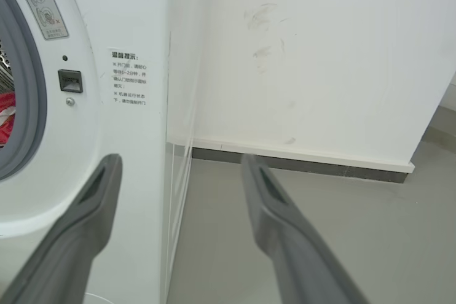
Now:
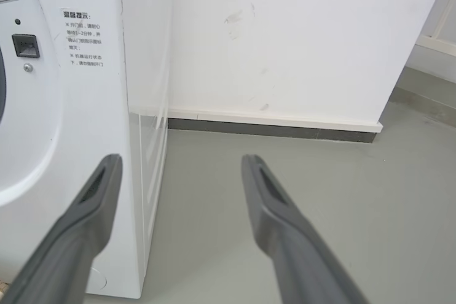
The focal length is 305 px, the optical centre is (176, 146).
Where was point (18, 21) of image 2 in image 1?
[65, 58]
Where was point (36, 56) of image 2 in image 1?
[79, 91]
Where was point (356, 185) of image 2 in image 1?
[387, 228]
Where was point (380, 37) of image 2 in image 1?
[413, 76]
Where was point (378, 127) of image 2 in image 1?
[409, 167]
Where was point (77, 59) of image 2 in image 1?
[120, 97]
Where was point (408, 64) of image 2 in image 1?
[443, 104]
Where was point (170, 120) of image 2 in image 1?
[194, 149]
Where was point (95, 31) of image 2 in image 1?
[141, 71]
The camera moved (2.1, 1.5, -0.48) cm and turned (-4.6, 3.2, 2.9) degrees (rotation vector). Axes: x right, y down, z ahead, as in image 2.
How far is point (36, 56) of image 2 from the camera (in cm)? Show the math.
Same point in image 1: (79, 91)
Lens distortion: small
Without the rotation = (79, 91) rotated by (4.6, -3.2, -2.9) degrees = (55, 70)
Parallax in x = 55 − 36 = 19 px
Pixels from centre = 55 − 176 = -121 px
Depth = (focal length × move right − pixels from centre × move ahead) ÷ parallax = (305 × 2.1 − (-121) × (-0.48)) ÷ 19 = (640.5 − 58.08) ÷ 19 = 582.42 ÷ 19 = 30.7 cm
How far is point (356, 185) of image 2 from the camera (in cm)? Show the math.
Same point in image 1: (387, 228)
Lens distortion: small
Without the rotation = (387, 228) rotated by (4.6, -3.2, -2.9) degrees = (363, 190)
Parallax in x = 363 − 356 = 7 px, too small to triangulate
Depth ≈ 82.8 cm
